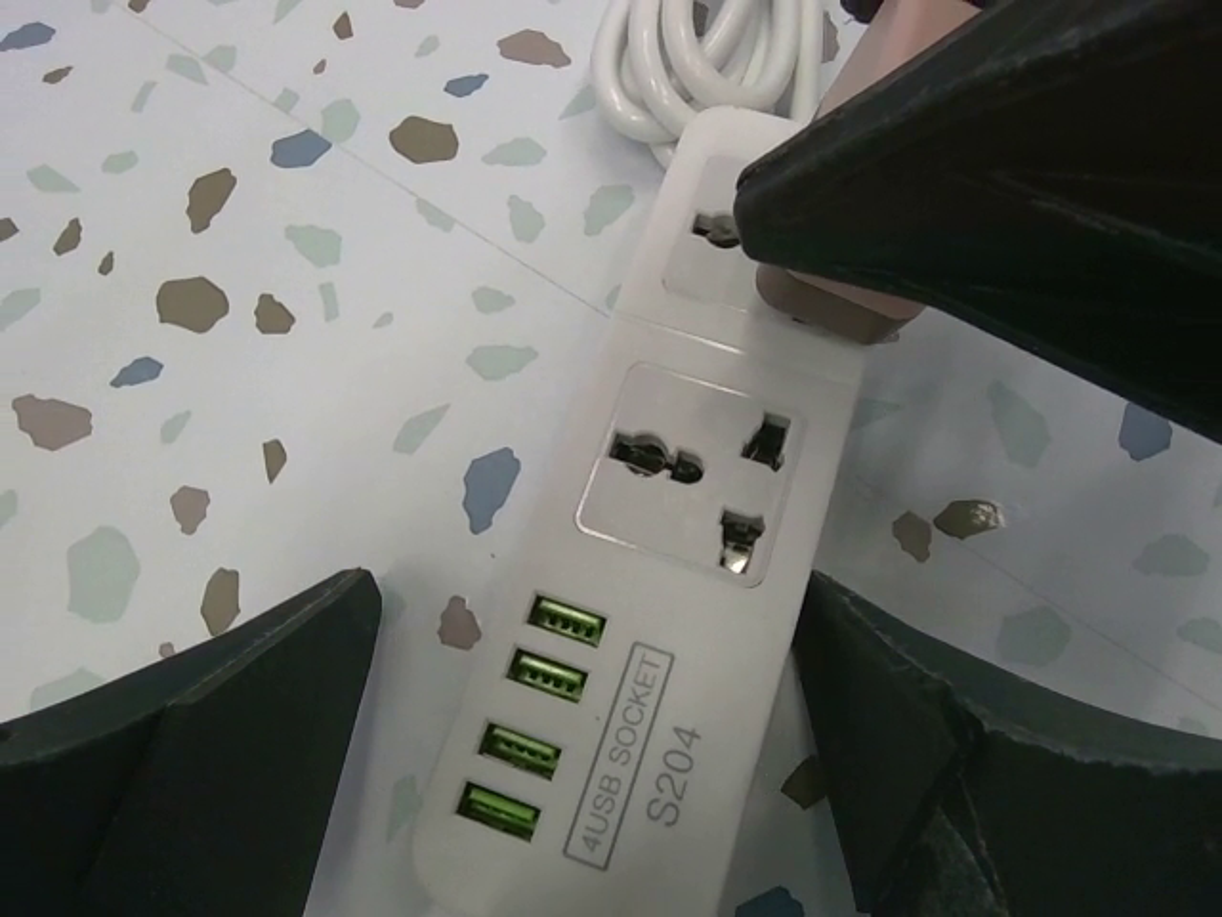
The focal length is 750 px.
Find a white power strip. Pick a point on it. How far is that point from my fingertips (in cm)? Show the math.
Where the fingertips would meet: pixel (582, 587), depth ≈ 14.8 cm
White power strip: pixel (592, 782), depth ≈ 11.7 cm
Forward = object depth - fingertip depth = 11.7 - 14.8 = -3.1 cm
Right of the fingertips ≈ 0.3 cm
Down from the fingertips ≈ 2.5 cm
Straight-line distance = √(forward² + right² + down²) = √((-3.1)² + 0.3² + 2.5²) = 4.0 cm
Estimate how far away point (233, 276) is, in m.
0.181
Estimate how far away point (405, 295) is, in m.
0.179
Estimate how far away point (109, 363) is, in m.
0.175
